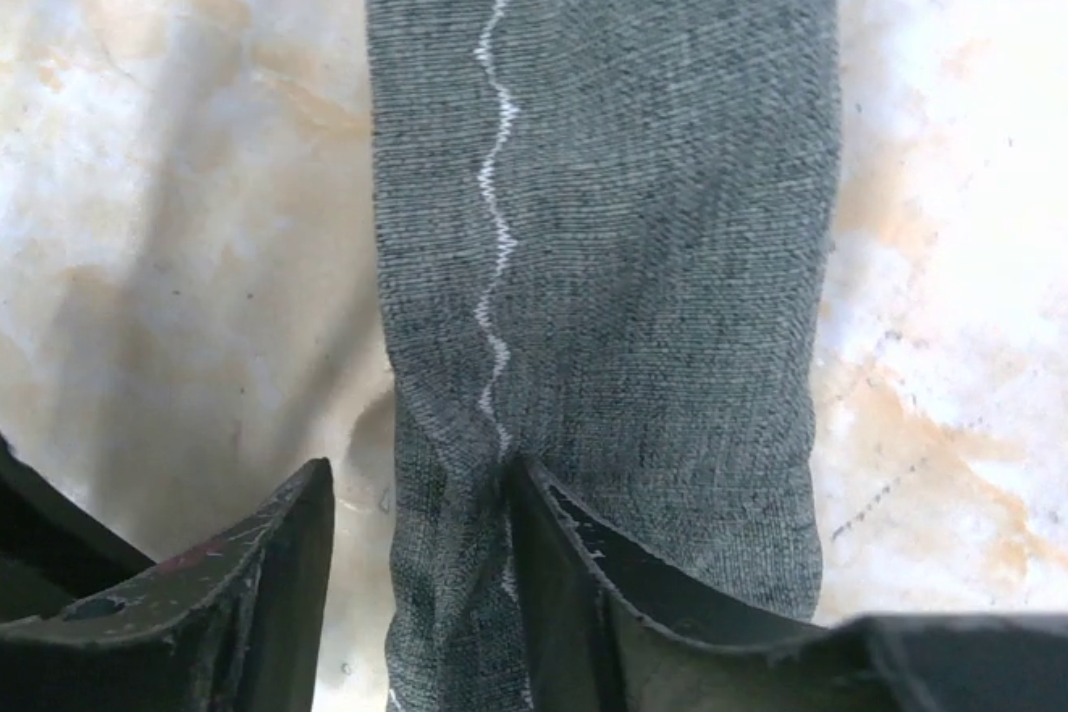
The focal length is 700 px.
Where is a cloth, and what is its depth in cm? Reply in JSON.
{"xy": [609, 118], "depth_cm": 13.0}
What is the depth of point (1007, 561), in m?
0.140
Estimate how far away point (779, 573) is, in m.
0.141
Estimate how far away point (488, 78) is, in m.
0.134
